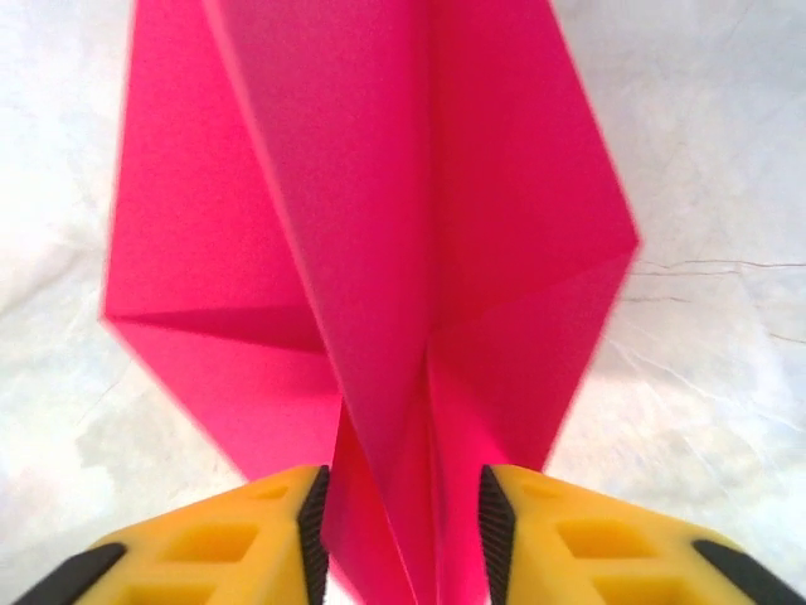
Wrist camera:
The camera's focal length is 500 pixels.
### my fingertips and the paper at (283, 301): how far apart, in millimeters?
46 millimeters

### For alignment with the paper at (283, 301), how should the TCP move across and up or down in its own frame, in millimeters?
left: 26 millimeters, up: 26 millimeters

